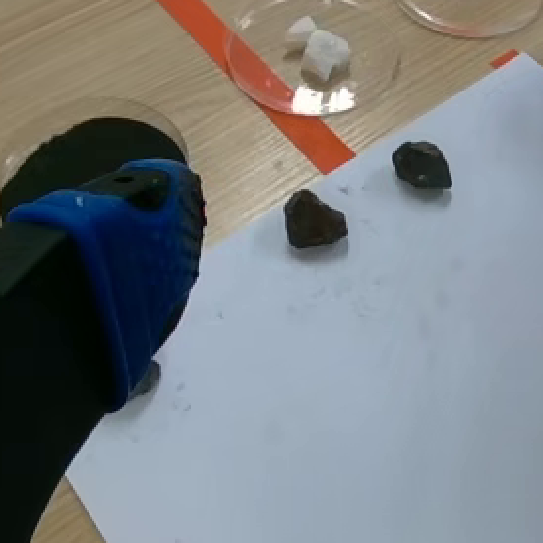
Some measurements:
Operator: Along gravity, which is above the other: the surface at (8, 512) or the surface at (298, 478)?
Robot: The surface at (8, 512).
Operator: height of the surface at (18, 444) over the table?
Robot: ~21.1 cm.
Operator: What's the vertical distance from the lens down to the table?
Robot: ~29.6 cm.
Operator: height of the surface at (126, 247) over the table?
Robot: ~20.9 cm.
